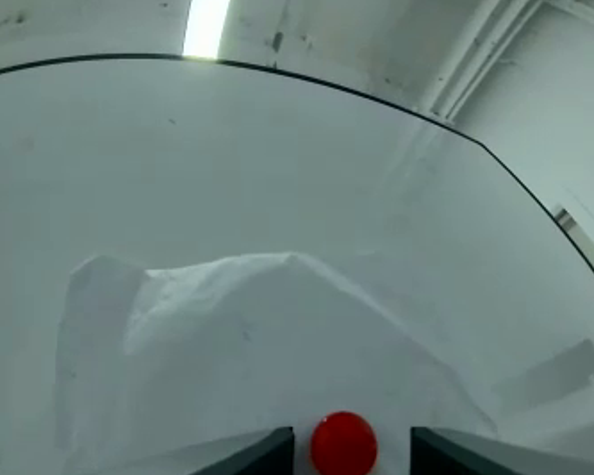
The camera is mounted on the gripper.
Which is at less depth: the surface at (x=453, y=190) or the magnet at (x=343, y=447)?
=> magnet at (x=343, y=447)
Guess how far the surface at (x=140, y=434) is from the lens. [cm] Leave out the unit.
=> 8.1
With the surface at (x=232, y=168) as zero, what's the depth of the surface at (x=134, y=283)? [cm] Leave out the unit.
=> -9.1
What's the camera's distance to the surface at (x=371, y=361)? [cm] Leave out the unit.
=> 12.5
